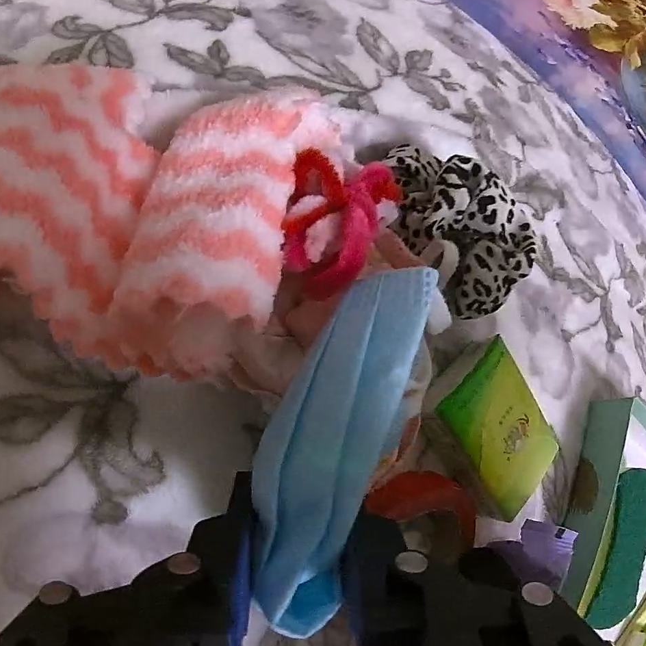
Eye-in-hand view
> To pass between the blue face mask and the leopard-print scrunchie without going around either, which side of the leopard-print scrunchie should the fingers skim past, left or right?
Left.
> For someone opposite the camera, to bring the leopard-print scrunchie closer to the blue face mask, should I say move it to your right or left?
Right.
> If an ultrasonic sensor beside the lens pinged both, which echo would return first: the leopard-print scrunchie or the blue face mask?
The blue face mask.
